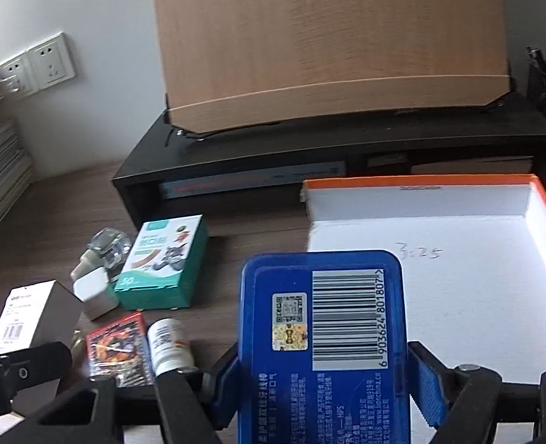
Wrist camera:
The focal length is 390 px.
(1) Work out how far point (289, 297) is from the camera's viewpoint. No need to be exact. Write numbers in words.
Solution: twelve centimetres
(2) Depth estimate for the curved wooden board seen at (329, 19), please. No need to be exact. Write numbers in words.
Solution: thirty-nine centimetres
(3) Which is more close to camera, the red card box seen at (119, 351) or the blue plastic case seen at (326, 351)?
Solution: the blue plastic case
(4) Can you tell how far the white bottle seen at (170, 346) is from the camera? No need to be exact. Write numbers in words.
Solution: twenty-nine centimetres
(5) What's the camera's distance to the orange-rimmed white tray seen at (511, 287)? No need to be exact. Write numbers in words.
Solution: twenty-nine centimetres
